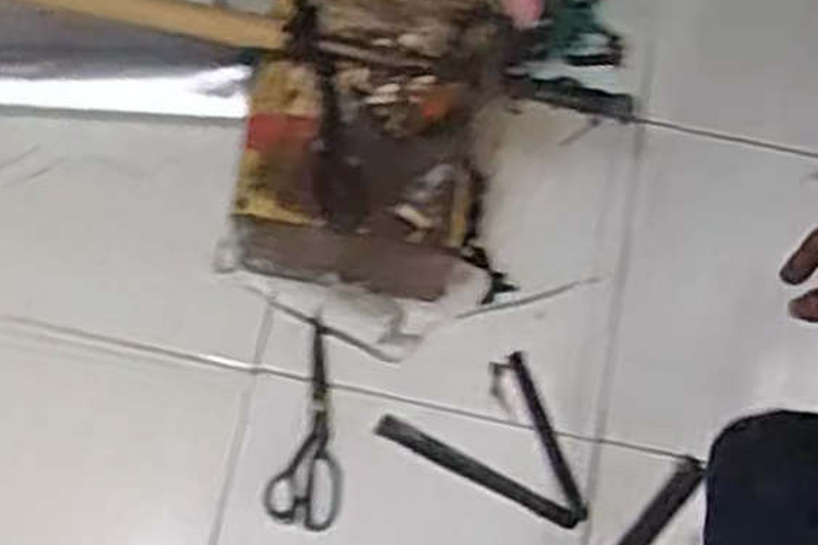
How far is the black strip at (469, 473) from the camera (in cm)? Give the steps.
Opposite edges: (378, 421), (578, 524)
Actual size across the line of sight ≈ 25.4 cm
Size in the image = sqrt((578 - 378)^2 + (524 - 421)^2) = 225 px
Focal length ≈ 1150 px
Distance from the camera = focal length * actual size / size in the image = 1150 * 25.4 / 225 = 129.8 cm
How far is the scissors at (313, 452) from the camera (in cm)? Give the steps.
Opposite edges: (326, 329), (274, 521)
Actual size across the line of sight ≈ 22.5 cm
Size in the image = sqrt((326 - 274)^2 + (521 - 329)^2) = 199 px
Distance from the camera = focal length * actual size / size in the image = 1150 * 22.5 / 199 = 130.0 cm
